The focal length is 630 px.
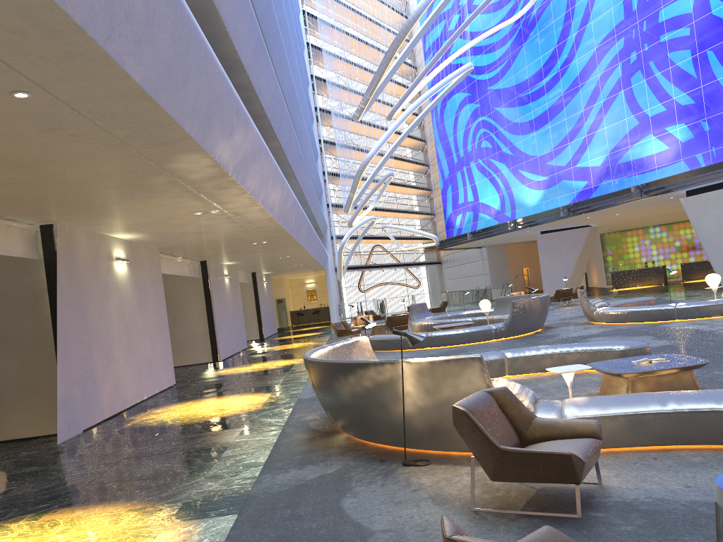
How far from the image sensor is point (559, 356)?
9919 mm

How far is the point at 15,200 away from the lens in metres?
8.22

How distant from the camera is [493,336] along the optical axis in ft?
53.2

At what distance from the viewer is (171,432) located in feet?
30.2

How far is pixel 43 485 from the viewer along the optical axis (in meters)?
6.96

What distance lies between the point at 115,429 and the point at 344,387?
526 cm

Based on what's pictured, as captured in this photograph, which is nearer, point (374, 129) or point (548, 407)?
point (548, 407)

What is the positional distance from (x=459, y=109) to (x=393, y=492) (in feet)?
134

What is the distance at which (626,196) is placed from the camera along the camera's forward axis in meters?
28.1

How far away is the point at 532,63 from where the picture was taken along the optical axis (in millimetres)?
34598

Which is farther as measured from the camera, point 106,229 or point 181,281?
point 181,281

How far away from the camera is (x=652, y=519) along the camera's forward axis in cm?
400

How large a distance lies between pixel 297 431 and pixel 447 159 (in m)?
39.7

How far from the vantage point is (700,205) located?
2526cm

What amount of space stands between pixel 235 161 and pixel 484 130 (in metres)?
34.4

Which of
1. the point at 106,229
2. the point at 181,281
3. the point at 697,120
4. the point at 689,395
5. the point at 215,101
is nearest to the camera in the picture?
the point at 689,395

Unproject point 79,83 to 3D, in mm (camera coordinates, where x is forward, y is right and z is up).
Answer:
(4586, -2067, 1530)

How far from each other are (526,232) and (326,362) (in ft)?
113

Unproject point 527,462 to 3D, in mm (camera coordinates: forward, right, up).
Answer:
(4255, 1126, -1158)

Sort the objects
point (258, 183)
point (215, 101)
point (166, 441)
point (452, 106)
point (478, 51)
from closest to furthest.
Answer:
point (215, 101) < point (166, 441) < point (258, 183) < point (478, 51) < point (452, 106)

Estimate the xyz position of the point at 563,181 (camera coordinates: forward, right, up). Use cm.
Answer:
(3328, 1076, 592)

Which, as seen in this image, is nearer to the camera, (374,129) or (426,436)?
(426,436)

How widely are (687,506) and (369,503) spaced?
2264mm
